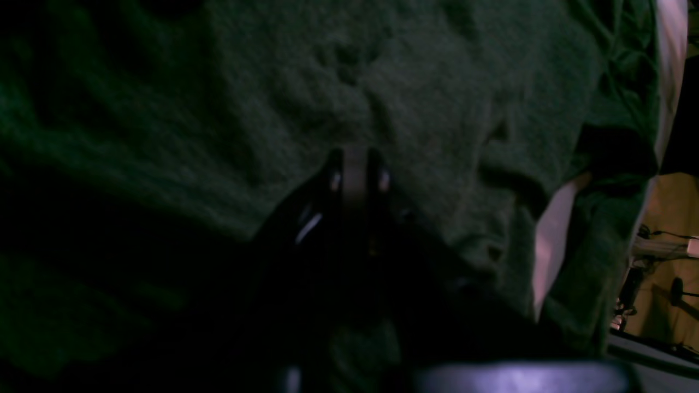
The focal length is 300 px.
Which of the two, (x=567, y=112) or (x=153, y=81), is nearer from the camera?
(x=153, y=81)

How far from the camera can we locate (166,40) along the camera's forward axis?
9.6 centimetres

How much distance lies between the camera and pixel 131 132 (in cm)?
9.3

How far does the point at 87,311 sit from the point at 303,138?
0.090 metres

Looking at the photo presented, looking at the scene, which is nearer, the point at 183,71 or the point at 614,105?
the point at 183,71

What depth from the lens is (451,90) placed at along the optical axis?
5.37 inches

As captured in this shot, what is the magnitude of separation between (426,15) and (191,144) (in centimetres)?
11.5

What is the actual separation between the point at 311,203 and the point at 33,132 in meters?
0.083

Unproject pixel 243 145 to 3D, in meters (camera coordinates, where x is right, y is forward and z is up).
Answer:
(-0.041, 0.107, 0.020)

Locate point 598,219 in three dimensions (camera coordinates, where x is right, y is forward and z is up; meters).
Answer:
(0.155, 0.188, -0.012)

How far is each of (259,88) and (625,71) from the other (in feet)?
0.781

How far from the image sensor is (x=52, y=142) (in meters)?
0.086

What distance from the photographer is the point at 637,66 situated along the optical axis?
0.671 ft

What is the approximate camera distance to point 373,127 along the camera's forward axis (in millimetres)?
127

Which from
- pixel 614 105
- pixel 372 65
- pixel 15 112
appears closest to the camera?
pixel 15 112

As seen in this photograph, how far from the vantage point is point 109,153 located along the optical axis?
0.298 ft

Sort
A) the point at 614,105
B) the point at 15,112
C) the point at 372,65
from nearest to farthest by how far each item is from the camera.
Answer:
the point at 15,112 < the point at 372,65 < the point at 614,105

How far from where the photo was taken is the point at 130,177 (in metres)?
0.093

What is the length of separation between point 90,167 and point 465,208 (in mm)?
147

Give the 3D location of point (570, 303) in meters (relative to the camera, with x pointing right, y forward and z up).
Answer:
(0.135, 0.185, -0.066)

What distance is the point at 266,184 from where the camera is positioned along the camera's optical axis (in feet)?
0.365

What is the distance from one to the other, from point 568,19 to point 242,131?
0.182m

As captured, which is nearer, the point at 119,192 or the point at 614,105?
the point at 119,192
